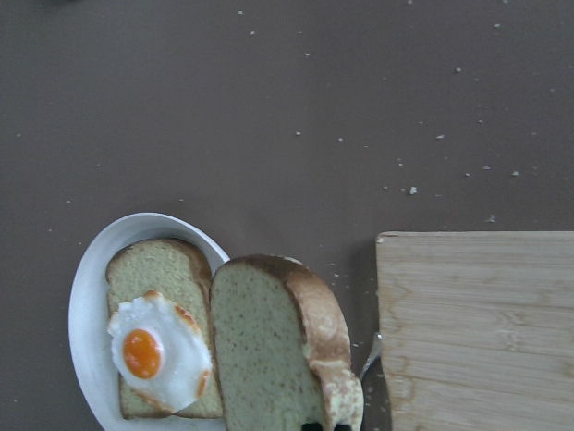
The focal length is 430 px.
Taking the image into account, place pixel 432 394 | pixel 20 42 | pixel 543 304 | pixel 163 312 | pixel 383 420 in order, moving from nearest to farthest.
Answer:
pixel 543 304 < pixel 432 394 < pixel 383 420 < pixel 163 312 < pixel 20 42

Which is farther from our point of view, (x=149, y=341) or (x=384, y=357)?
(x=149, y=341)

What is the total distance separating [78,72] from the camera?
41.6 centimetres

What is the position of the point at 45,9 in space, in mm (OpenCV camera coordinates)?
(-248, -212, 438)

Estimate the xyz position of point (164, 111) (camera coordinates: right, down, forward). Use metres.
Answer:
(-0.104, -0.089, 0.364)

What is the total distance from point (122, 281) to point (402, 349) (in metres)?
0.21

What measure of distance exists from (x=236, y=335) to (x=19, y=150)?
420 mm

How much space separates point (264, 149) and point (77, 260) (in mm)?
233

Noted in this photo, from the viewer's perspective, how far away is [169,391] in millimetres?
312

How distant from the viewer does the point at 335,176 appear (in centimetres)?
29.3

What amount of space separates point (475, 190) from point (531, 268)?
0.06 m

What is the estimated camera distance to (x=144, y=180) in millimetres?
376

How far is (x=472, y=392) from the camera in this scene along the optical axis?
229mm

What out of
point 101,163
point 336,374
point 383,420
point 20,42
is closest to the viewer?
point 336,374

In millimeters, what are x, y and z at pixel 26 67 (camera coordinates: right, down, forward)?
(-277, -158, 455)

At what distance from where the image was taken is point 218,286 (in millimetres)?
169

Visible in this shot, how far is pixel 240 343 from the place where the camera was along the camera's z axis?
0.521 ft

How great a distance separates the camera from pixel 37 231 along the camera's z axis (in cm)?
44.9

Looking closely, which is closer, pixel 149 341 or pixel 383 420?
pixel 383 420

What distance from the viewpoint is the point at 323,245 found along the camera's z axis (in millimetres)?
298

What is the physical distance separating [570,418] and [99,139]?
1.341ft

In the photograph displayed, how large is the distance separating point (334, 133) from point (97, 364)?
11.33 inches

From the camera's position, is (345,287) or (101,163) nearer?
(345,287)
